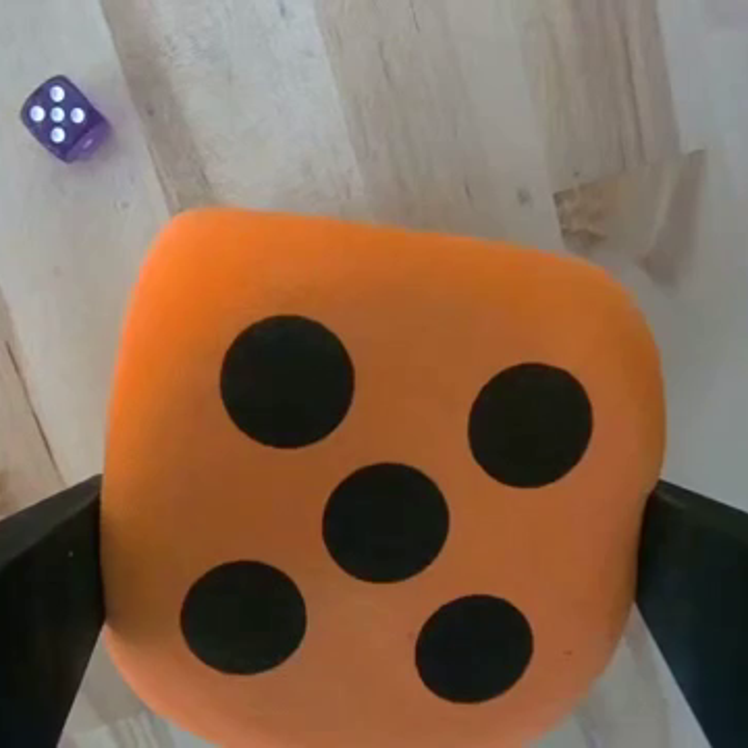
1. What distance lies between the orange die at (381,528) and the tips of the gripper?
0.7 in.
